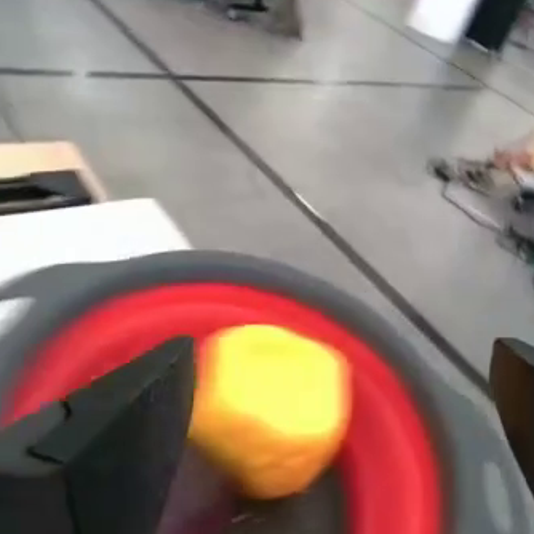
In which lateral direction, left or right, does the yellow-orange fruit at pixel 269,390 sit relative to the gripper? Easy: left.
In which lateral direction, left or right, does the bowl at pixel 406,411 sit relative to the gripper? Easy: right.
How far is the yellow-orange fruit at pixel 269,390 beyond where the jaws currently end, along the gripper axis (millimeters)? 90mm from the fingertips.
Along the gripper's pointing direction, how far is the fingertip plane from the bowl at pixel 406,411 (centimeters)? Close to 11.4cm.
